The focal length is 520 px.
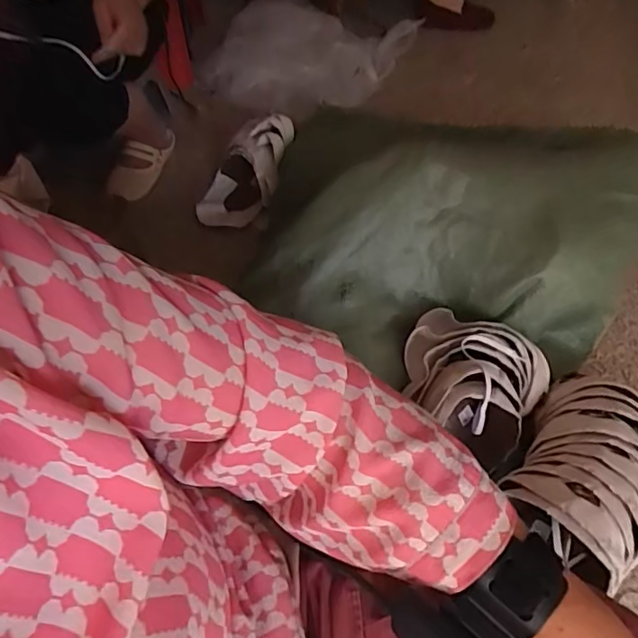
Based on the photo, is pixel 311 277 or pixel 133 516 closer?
pixel 133 516

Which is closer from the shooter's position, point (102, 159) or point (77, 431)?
point (77, 431)

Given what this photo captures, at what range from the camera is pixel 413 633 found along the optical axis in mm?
284

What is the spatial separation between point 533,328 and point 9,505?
825mm

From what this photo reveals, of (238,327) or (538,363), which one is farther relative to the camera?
(538,363)

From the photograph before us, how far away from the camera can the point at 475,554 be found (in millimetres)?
266

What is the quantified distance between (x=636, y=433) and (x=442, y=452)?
58.6cm

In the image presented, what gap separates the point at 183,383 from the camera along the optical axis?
0.245 meters

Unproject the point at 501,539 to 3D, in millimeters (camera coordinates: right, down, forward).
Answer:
(93, 113, 267)

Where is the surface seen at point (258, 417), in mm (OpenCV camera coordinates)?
(-31, 51, 269)

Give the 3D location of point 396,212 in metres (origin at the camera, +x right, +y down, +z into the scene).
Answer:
(0.124, -0.170, 0.833)

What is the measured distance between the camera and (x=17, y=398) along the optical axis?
175mm

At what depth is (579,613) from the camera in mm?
249

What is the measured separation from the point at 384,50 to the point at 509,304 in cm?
83.0

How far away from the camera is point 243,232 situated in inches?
42.88

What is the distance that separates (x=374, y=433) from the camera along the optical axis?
11.54 inches

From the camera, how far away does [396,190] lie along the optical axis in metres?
0.823

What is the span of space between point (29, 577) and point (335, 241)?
66.2cm

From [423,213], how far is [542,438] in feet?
1.269

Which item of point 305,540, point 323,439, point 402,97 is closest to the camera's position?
point 323,439

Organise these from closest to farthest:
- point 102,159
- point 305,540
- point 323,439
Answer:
point 323,439
point 305,540
point 102,159

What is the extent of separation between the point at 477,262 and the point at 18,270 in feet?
2.465

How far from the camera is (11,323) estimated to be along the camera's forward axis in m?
0.182
